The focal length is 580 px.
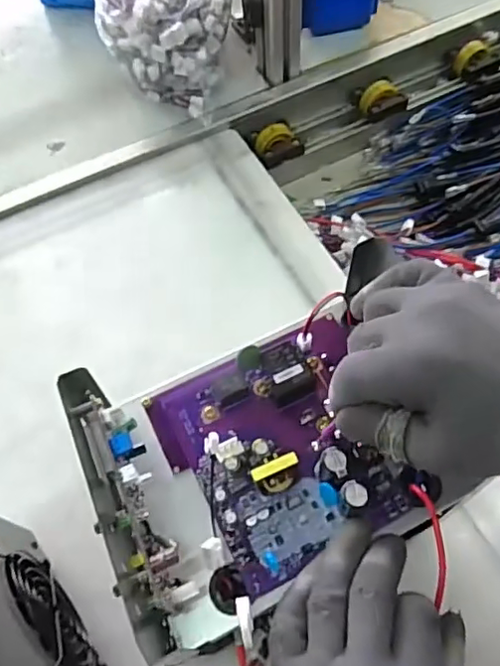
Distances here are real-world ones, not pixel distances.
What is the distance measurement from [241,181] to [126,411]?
1.133ft

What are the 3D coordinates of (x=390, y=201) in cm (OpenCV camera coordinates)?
(16.6, -15.5, 68.0)

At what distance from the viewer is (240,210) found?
0.611 metres

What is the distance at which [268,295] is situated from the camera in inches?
22.07

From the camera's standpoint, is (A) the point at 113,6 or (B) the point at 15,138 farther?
(B) the point at 15,138

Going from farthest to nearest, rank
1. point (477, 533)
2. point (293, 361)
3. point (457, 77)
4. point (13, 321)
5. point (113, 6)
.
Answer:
point (457, 77), point (113, 6), point (13, 321), point (477, 533), point (293, 361)

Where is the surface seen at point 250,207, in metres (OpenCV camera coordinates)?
(0.001, -0.132, 0.612)

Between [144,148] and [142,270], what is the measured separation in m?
0.159

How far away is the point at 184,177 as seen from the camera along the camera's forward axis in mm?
634

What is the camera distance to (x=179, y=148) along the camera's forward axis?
65.1 cm

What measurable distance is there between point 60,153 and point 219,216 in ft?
0.649

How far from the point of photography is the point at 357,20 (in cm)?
70.8

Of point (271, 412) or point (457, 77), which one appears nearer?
point (271, 412)

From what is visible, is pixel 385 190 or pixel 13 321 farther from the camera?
pixel 385 190

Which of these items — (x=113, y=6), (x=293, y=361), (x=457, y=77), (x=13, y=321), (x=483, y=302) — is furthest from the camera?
(x=457, y=77)

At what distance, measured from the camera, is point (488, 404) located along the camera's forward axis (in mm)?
245

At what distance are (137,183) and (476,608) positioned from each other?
1.681 feet

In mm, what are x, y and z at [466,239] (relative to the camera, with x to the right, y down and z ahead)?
(239, -103, 631)

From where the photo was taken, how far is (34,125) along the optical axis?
2.225 feet

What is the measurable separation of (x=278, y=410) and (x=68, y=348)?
257 millimetres

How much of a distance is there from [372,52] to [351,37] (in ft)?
0.202

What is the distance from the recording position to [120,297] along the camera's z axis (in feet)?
1.866

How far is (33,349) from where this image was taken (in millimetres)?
531
